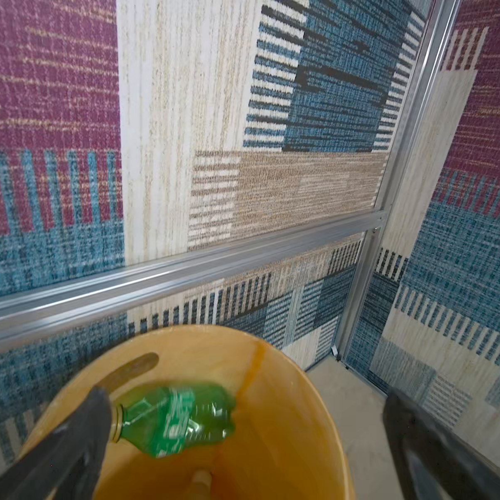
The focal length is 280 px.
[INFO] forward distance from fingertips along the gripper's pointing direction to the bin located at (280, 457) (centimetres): 12.7
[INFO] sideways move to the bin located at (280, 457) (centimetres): 4.2 right
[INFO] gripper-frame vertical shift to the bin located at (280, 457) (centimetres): 27.3 down
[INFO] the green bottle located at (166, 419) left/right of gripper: left
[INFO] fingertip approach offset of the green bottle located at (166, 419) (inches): 5.2
